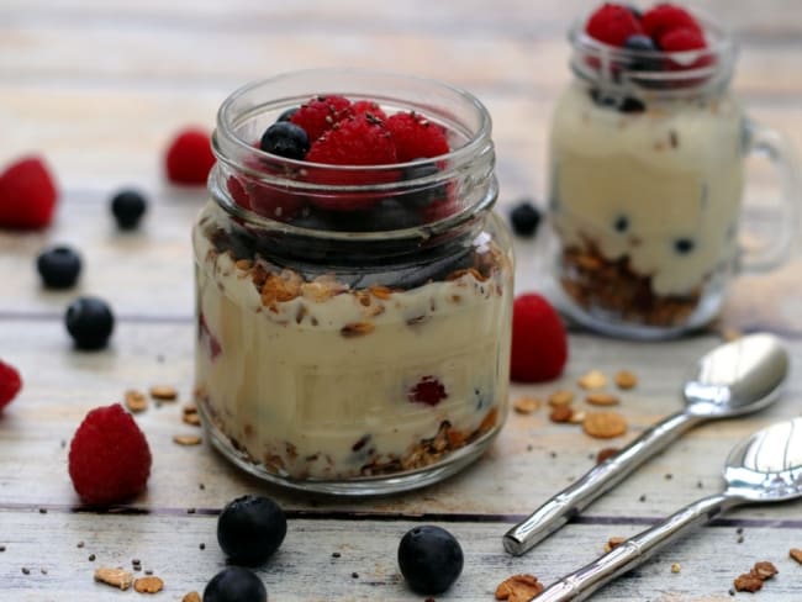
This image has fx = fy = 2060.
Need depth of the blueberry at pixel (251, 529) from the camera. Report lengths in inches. 17.7 inches
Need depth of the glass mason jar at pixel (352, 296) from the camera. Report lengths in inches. 17.9 inches
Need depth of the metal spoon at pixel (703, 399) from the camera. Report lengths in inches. 20.6 inches
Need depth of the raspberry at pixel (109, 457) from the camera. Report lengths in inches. 18.5 inches
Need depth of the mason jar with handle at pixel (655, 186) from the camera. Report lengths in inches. 21.3 inches
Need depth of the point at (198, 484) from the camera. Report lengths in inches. 19.2 inches
